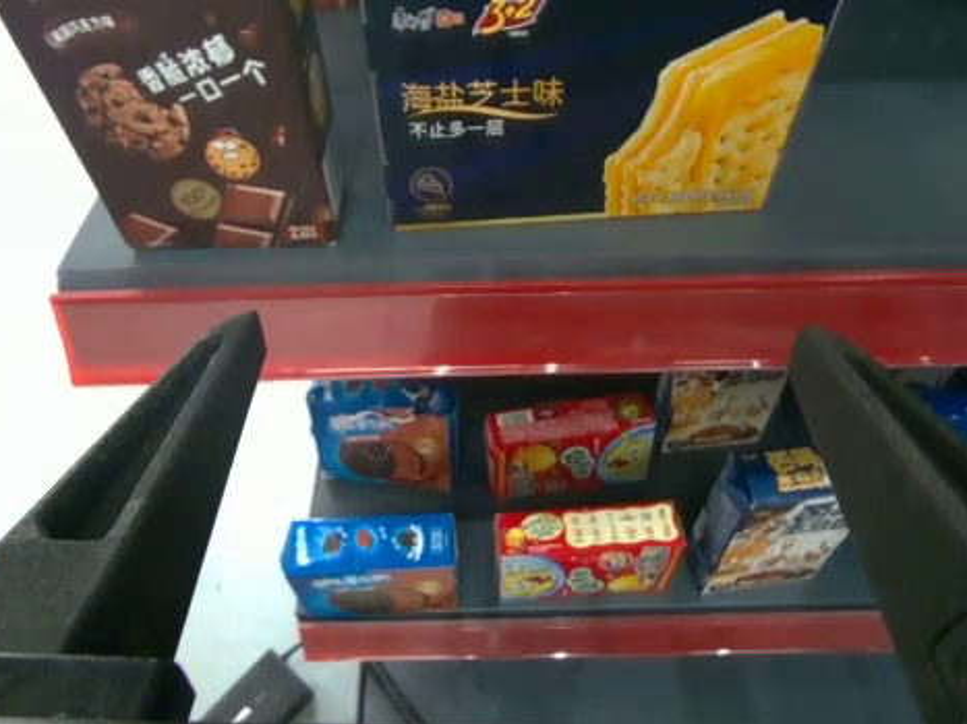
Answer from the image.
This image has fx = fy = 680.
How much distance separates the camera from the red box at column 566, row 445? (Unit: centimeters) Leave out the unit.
59.5

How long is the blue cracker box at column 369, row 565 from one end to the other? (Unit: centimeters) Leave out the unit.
13.0

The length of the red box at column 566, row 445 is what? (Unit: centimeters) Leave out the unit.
15.0

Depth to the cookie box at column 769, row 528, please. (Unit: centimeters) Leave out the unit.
50.2

